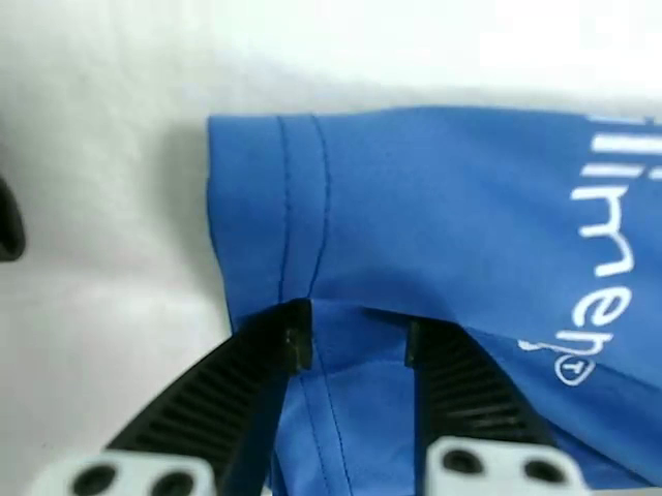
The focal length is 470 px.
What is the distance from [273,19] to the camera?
8.7 centimetres

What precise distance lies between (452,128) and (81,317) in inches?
4.18

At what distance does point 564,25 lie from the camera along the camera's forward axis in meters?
0.091

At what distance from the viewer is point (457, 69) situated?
0.094 meters

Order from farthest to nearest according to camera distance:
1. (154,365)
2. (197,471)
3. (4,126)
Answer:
(154,365) → (4,126) → (197,471)

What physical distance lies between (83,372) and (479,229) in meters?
0.119

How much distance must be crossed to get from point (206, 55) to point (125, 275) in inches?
2.35

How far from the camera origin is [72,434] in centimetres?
15.5

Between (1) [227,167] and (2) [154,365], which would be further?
(2) [154,365]

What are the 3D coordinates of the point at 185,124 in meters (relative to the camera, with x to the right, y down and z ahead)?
(-0.030, -0.026, 0.097)

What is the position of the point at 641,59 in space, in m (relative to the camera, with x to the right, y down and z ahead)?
(0.064, -0.039, 0.095)

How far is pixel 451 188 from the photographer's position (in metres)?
0.105

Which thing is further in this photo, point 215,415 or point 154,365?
point 154,365

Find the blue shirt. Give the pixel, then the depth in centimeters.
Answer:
(434, 207), 10.6 centimeters

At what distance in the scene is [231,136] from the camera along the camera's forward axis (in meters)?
0.098

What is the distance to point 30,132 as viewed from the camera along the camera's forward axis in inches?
3.79

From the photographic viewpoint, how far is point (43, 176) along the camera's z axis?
10.2 cm

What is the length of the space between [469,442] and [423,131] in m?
0.061
